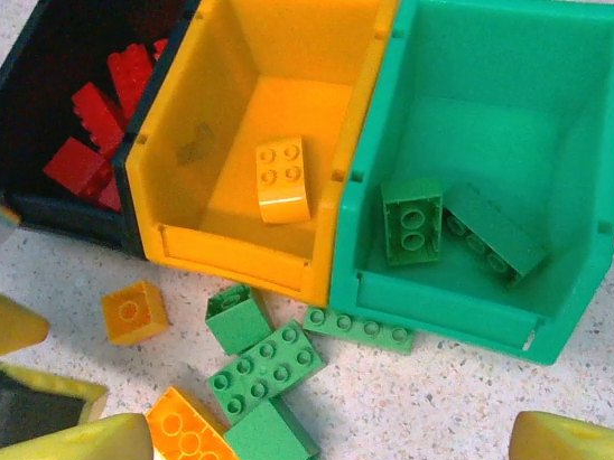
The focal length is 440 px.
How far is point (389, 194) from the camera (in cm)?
23.7
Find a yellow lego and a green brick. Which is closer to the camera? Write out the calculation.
Yellow lego: pixel (280, 157), depth ≈ 29.2 cm
Green brick: pixel (275, 448), depth ≈ 22.9 cm
Depths: 22.9 < 29.2
Closer: green brick
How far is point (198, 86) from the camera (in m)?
0.27
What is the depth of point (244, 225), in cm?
30.2
